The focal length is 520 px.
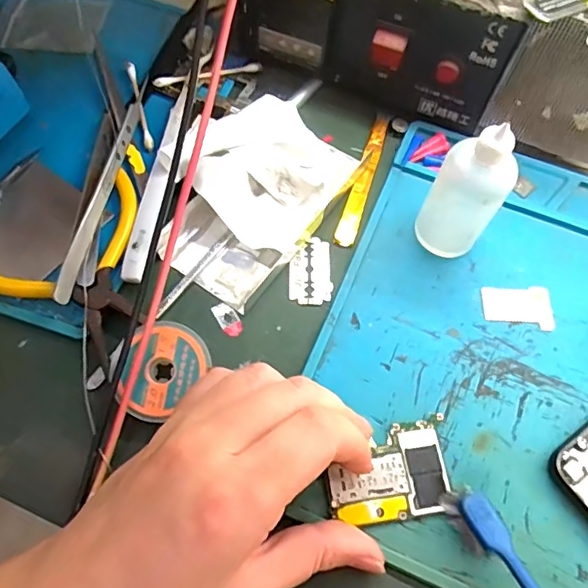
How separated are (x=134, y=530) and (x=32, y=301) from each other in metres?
0.144

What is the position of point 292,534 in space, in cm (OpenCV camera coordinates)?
(0.0, 9.7, 21.0)

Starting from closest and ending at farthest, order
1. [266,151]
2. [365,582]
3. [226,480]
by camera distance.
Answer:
[226,480], [365,582], [266,151]

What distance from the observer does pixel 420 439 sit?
0.803 ft

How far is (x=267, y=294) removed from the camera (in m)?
0.283

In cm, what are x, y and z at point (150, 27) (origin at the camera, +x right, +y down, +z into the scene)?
(-9.7, -18.0, 35.3)

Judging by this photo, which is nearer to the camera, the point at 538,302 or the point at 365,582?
the point at 365,582

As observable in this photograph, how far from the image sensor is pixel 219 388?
0.214 metres

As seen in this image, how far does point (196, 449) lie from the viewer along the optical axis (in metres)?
0.186

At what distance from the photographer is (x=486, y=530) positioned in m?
0.217

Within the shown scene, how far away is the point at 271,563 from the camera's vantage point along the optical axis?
0.655ft

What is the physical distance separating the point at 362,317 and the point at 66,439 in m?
0.155

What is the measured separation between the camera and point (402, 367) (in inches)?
10.42

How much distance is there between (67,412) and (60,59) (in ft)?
0.823

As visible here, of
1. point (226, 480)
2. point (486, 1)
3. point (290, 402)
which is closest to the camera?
point (226, 480)

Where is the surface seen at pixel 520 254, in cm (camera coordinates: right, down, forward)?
(12.9, -2.3, 29.7)

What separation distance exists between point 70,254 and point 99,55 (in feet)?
0.513

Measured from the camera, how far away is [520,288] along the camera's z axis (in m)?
0.287

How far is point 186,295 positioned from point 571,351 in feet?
0.672

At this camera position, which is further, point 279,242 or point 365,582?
point 279,242

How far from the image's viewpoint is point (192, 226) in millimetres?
291

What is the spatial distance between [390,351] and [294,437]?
97 millimetres

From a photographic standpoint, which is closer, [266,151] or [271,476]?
[271,476]
